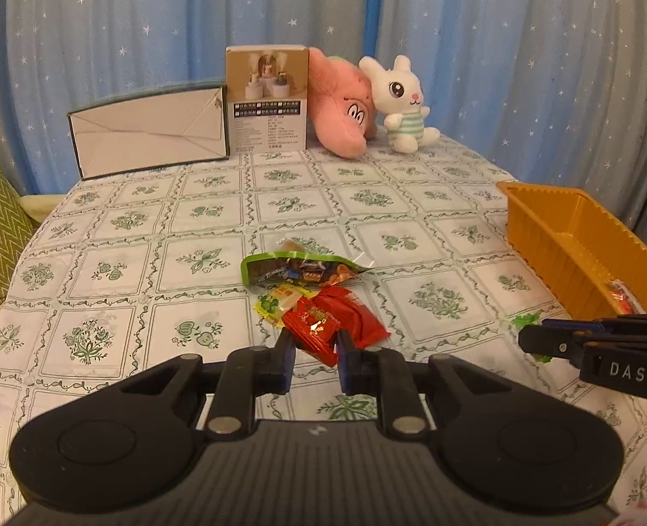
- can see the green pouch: Yes.
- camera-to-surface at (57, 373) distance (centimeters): 16.9
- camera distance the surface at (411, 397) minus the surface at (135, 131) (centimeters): -33.3
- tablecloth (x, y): (127, 210)
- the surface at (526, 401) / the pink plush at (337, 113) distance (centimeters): 51.9
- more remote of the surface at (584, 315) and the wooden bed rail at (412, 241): Not in view.
